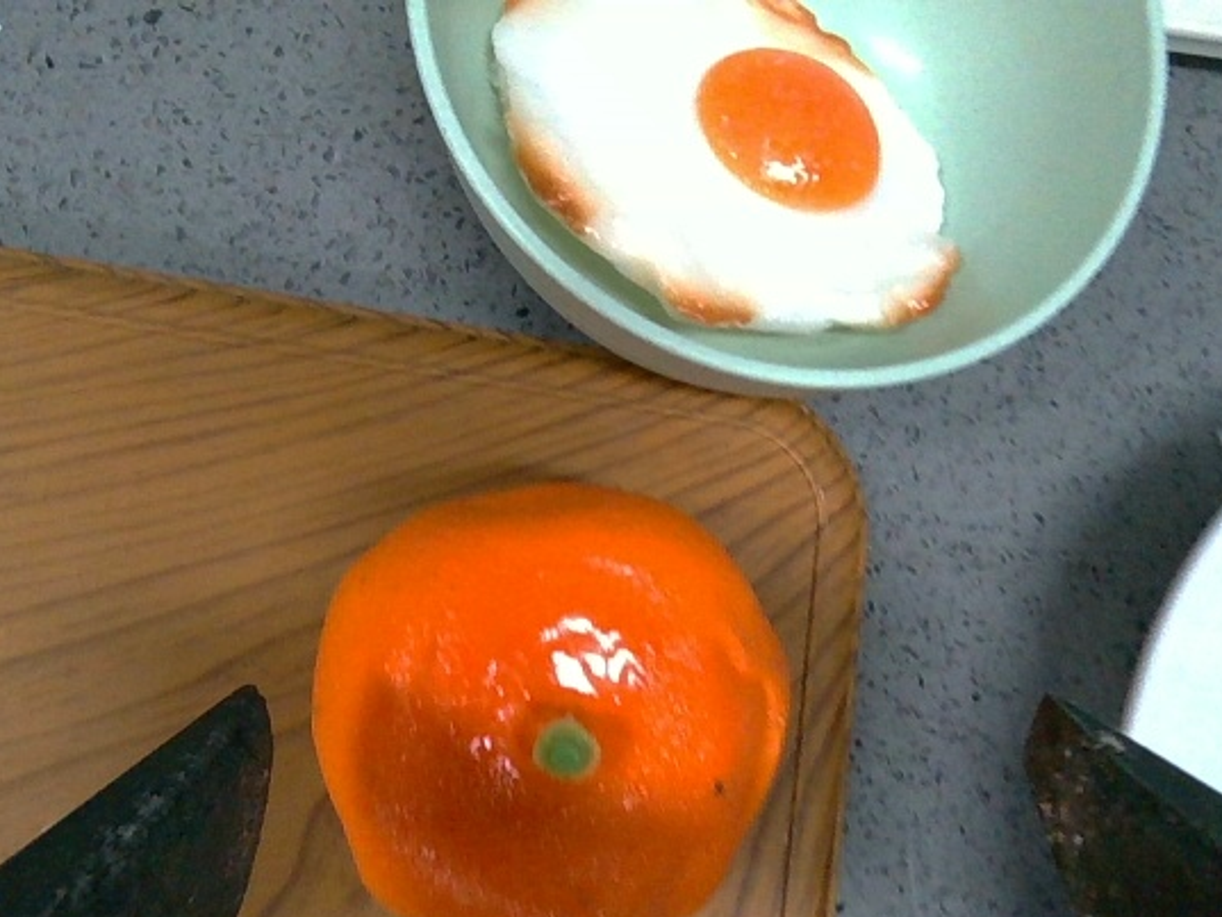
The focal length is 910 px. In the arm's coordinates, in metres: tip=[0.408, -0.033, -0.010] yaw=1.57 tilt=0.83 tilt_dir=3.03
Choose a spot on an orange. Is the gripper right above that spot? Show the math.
Orange: at (551, 688)
Going straight down, the gripper lands at: (618, 740)
Gap right in the image ≈ -0.009 m
Gap up in the image ≈ 0.006 m
Image right, in the arm's axes = (cos(yaw), sin(yaw)) = (cos(1.57), sin(1.57)) = (0.001, 1.000)
Image up, in the arm's axes = (-sin(yaw), cos(yaw)) = (-1.000, 0.001)
Move = gap right × image right + gap up × image up = -0.009 × (0.001, 1.000) + 0.006 × (-1.000, 0.001) = (-0.006, -0.009) m
Target = tip + move = (0.408, -0.033) + (-0.006, -0.009) = (0.402, -0.042) m
Distance to move = √((-0.006)² + (-0.009)²) = 0.011 m
Lined up (within 0.02 m)? 0.011 < 0.02, so yes
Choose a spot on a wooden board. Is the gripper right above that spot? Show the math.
Wooden board: at (112, 478)
Going straight down, the gripper lands at: (618, 740)
Gap right in the image ≈ -0.087 m
Gap up in the image ≈ 0.051 m
Image right, in the arm's axes = (cos(yaw), sin(yaw)) = (cos(1.57), sin(1.57)) = (0.001, 1.000)
Image up, in the arm's axes = (-sin(yaw), cos(yaw)) = (-1.000, 0.001)
Move = gap right × image right + gap up × image up = -0.087 × (0.001, 1.000) + 0.051 × (-1.000, 0.001) = (-0.051, -0.087) m
Target = tip + move = (0.408, -0.033) + (-0.051, -0.087) = (0.357, -0.120) m
Distance to move = √((-0.051)² + (-0.087)²) = 0.101 m
Lined up (within 0.02 m)? 0.101 ≥ 0.02, so no
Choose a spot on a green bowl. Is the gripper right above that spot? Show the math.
Green bowl: at (1038, 101)
Going straight down, the gripper lands at: (618, 740)
Gap right in the image ≈ 0.091 m
Gap up in the image ≈ 0.132 m
Image right, in the arm's axes = (cos(yaw), sin(yaw)) = (cos(1.57), sin(1.57)) = (0.001, 1.000)
Image up, in the arm's axes = (-sin(yaw), cos(yaw)) = (-1.000, 0.001)
Move = gap right × image right + gap up × image up = 0.091 × (0.001, 1.000) + 0.132 × (-1.000, 0.001) = (-0.132, 0.091) m
Target = tip + move = (0.408, -0.033) + (-0.132, 0.091) = (0.276, 0.058) m
Distance to move = √((-0.132)² + 0.091²) = 0.160 m
Lined up (within 0.02 m)? 0.160 ≥ 0.02, so no
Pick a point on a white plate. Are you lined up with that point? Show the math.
White plate: at (1209, 692)
Going straight down, the gripper lands at: (618, 740)
Gap right in the image ≈ 0.128 m
Gap up in the image ≈ 0.016 m
Image right, in the arm's axes = (cos(yaw), sin(yaw)) = (cos(1.57), sin(1.57)) = (0.001, 1.000)
Image up, in the arm's axes = (-sin(yaw), cos(yaw)) = (-1.000, 0.001)
Move = gap right × image right + gap up × image up = 0.128 × (0.001, 1.000) + 0.016 × (-1.000, 0.001) = (-0.016, 0.128) m
Target = tip + move = (0.408, -0.033) + (-0.016, 0.128) = (0.392, 0.095) m
Distance to move = √((-0.016)² + 0.128²) = 0.129 m
Lined up (within 0.02 m)? 0.129 ≥ 0.02, so no
